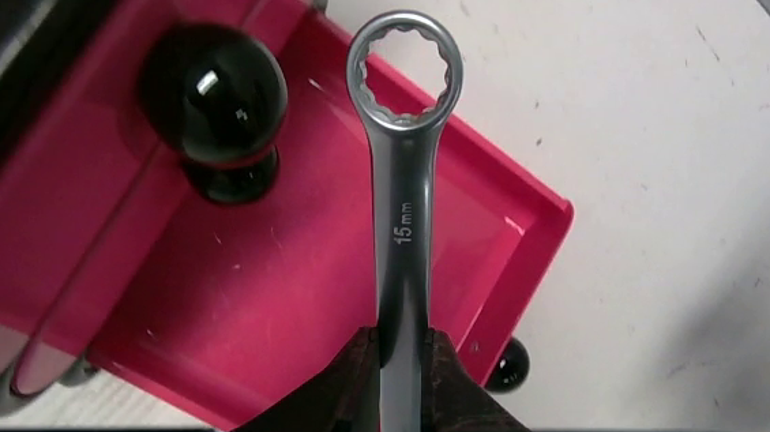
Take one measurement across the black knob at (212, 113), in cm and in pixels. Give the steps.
Actual span ≈ 3.0 cm
Edges: (167, 145), (280, 68)
Span in pixels = sqrt((280 - 167)^2 + (145 - 68)^2) = 137 px
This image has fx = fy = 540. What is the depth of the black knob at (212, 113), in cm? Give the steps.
Distance from the camera = focal length * actual span / span in pixels = 540 * 3.0 / 137 = 11.8 cm
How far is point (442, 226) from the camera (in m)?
0.282
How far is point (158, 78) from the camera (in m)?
0.108
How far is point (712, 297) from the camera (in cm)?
33.3
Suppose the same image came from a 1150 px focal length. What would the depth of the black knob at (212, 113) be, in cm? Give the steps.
Distance from the camera = focal length * actual span / span in pixels = 1150 * 3.0 / 137 = 25.2 cm
